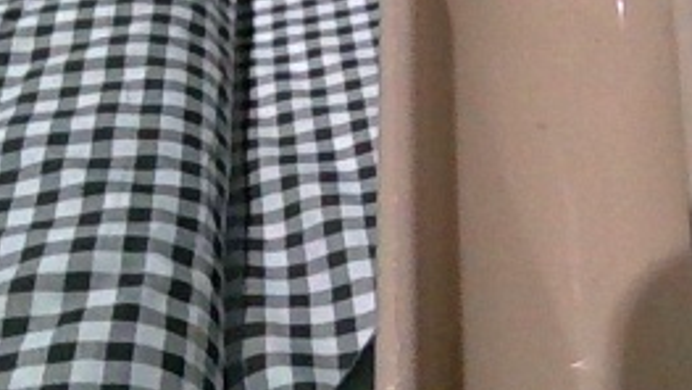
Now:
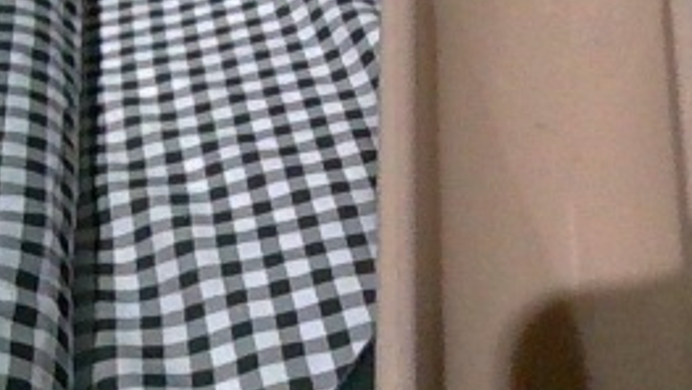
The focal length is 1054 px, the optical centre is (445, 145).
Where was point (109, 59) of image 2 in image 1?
[261, 32]
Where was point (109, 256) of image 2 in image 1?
[259, 232]
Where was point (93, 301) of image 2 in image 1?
[244, 277]
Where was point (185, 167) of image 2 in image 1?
[334, 144]
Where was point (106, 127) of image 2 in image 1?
[258, 102]
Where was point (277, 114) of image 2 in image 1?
hidden
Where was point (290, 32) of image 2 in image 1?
hidden
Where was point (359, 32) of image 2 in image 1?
hidden
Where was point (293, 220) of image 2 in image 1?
hidden
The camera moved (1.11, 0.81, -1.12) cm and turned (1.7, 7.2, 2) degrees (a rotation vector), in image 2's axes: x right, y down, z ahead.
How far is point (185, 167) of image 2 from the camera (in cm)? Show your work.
In image 1: (334, 144)
Lens distortion: small
With the camera's turn undone = (334, 144) rotated by (-1.7, -7.2, -2) degrees = (198, 182)
Shift in y = 182 − 167 = 15 px
Pixels from centre = 182 − 145 = 37 px
Depth = (focal length × move down − pixels from centre × move ahead) ÷ shift = (1054 × 0.81 − 37 × (-1.12)) ÷ 15 = (853.74 − (-41.44)) ÷ 15 = 895.18 ÷ 15 = 59.7 cm
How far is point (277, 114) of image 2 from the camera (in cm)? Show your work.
In image 1: hidden, so can't triangulate
Depth by eye ≈ 61.9 cm
